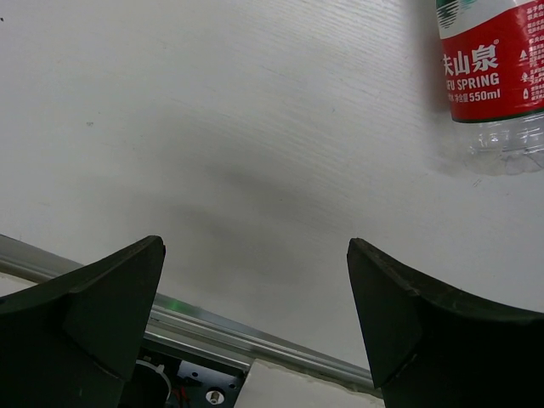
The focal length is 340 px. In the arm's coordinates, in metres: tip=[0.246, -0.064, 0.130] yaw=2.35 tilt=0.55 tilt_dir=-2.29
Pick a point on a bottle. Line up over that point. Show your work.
Bottle: at (491, 37)
Where the gripper would land: (267, 177)
Error right in the picture ~ 0.118 m
Error up in the picture ~ 0.091 m
Picture right, in the arm's axes = (cos(yaw), sin(yaw)) = (cos(2.35), sin(2.35)) = (-0.703, 0.711)
Picture up, in the arm's axes = (-sin(yaw), cos(yaw)) = (-0.711, -0.703)
Move = error right * picture right + error up * picture up = 0.118 * (-0.703, 0.711) + 0.091 * (-0.711, -0.703) = (-0.148, 0.020) m
Target = tip + move = (0.246, -0.064) + (-0.148, 0.020) = (0.098, -0.044) m
Distance to move = sqrt((-0.148)**2 + 0.020**2) = 0.149 m
Lined up already (within 0.02 m)? 0.149 >= 0.02, so no
